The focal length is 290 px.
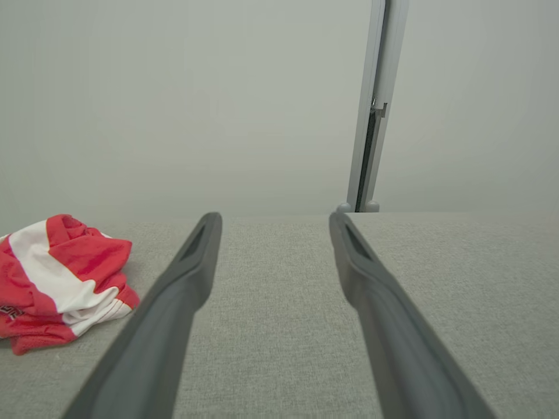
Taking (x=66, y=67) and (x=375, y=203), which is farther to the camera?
(x=375, y=203)

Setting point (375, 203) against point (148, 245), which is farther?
point (375, 203)

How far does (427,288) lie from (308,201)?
51.6 centimetres

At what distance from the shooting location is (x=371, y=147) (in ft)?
2.461

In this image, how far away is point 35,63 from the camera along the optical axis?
0.618 m

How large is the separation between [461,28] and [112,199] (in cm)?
95.4

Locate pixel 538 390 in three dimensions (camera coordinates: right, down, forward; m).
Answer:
(0.196, 0.137, 0.192)

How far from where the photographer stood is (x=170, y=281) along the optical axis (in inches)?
2.94

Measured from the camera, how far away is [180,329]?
0.069 m

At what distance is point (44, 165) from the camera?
71.5 centimetres

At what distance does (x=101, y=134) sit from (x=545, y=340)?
0.866 meters

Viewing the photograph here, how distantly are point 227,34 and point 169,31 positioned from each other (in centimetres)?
12.3

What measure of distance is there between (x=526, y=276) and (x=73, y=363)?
46.3 centimetres

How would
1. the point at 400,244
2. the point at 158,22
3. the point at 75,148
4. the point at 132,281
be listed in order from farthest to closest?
the point at 75,148, the point at 158,22, the point at 400,244, the point at 132,281

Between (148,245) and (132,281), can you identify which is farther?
(148,245)

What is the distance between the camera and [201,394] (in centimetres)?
19.4

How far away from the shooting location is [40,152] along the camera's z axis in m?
0.700

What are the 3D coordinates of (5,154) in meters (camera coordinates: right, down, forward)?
(-0.693, -0.140, 0.699)

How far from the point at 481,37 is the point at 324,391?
0.811 meters

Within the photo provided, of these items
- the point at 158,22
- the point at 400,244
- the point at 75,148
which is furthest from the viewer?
the point at 75,148

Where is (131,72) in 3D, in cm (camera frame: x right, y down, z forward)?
(-32.9, -30.8, 63.5)

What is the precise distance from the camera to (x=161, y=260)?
33.7 cm

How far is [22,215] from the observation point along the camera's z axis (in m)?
0.772
